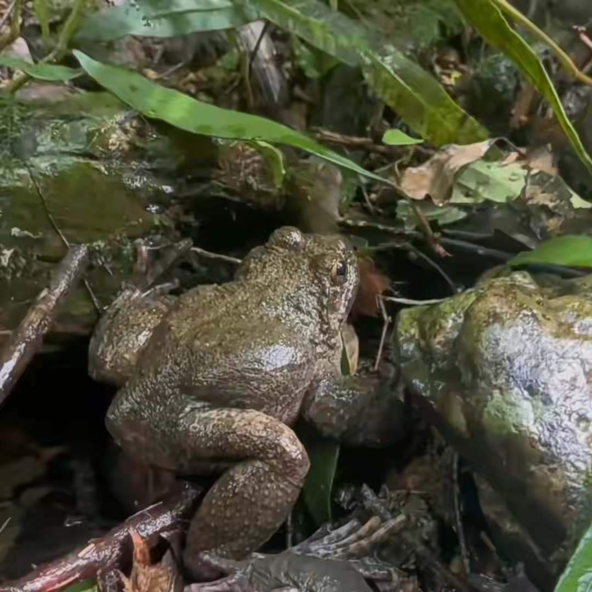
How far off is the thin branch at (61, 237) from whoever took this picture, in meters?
Measured from the camera, the thin branch at (61, 237) is 0.312 m away.
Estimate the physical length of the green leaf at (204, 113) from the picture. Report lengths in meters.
Physically, the green leaf at (204, 113) is about 0.083 m in length.
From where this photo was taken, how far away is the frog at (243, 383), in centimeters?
The frog at (243, 383) appears at a camera distance of 27.9 cm.
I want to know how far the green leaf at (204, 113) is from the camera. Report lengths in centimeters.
In camera coordinates, the green leaf at (204, 113) has a depth of 29.5 cm.
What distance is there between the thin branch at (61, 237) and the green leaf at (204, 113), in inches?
The Euclidean distance from the thin branch at (61, 237) to the green leaf at (204, 113) measures 2.0 in.
